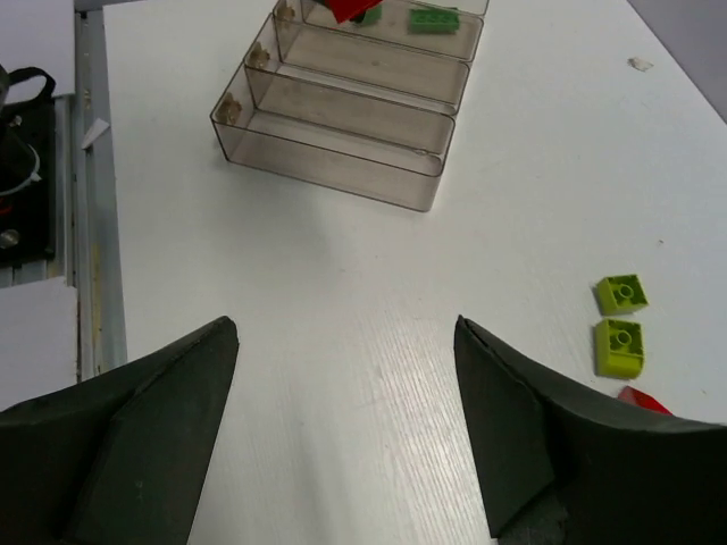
Please report the distance between the lens and point <184, 321>. Give it in inches. -> 15.8 inches
Answer this for the image: point <215, 349> closer to the camera than the green brick at <432, 17>? -> yep
Taking depth into account, what's the distance between the green brick at <432, 17> and point <270, 479> (inches)? -> 22.2 inches
How far does point <492, 483> lie from the point of view of this shot (inches)? -> 4.2 inches
What depth would a depth sensor at the camera report for point <390, 173> (inches)? -> 16.5 inches
From where this photo was taken, how far away is point <138, 450> (inches)? -> 3.3 inches
What's the 3D distance point <390, 173> to point <138, 450> (inches)? -> 14.4 inches
